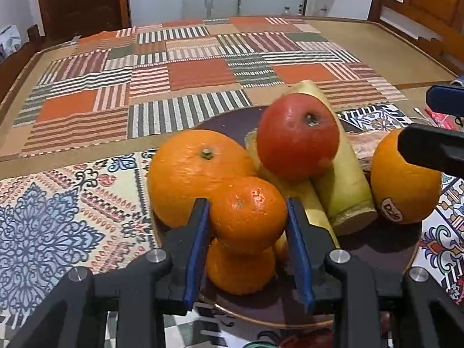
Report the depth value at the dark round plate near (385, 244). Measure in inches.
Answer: 6
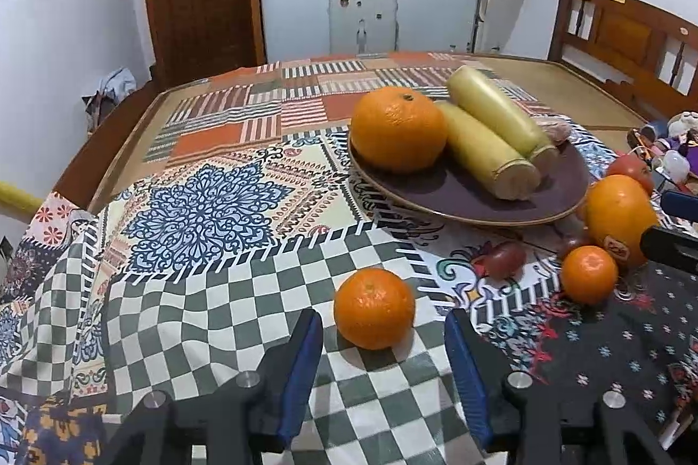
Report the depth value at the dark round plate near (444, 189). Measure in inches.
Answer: 9
